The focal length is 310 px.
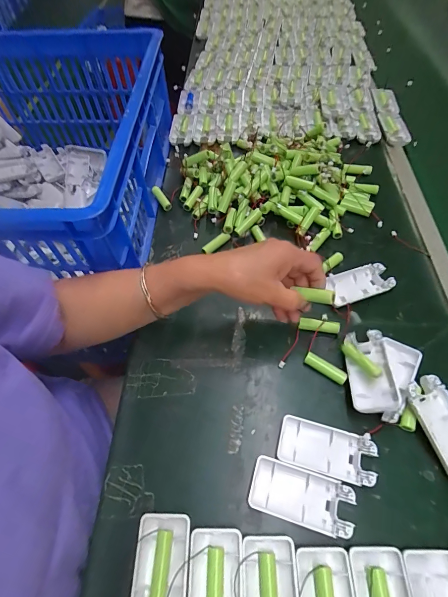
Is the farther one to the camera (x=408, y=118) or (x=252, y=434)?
(x=408, y=118)

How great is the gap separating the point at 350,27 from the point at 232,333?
1064 millimetres

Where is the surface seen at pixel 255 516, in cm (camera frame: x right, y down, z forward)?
(2.9, 20.5, 29.4)

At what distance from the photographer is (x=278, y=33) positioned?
901 millimetres

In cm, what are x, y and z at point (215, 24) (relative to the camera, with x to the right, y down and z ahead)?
(-2.6, -85.7, 98.0)

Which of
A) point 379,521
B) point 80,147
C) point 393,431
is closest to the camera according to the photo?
point 379,521

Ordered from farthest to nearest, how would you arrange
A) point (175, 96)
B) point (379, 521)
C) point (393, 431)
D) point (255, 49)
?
point (255, 49)
point (175, 96)
point (393, 431)
point (379, 521)

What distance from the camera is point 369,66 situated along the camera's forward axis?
0.750 metres

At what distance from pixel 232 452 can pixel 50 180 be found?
68.0cm

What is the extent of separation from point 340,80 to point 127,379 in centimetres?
79.1

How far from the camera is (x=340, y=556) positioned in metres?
0.272

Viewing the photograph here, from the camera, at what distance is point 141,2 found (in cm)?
130.0

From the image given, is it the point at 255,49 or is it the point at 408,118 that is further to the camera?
the point at 255,49

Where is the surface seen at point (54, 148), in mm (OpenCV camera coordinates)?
(-402, -356, 743)

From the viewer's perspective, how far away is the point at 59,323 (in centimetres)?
31.4

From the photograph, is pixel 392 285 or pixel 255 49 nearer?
pixel 392 285

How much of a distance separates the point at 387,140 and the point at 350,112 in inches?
4.75

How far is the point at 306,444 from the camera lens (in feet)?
1.056

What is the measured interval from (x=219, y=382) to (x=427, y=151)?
32.96 inches

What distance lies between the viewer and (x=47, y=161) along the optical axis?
70.8cm

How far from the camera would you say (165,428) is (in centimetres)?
33.8

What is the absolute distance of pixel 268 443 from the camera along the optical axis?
32.7cm

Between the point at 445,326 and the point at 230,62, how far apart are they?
81.8 cm
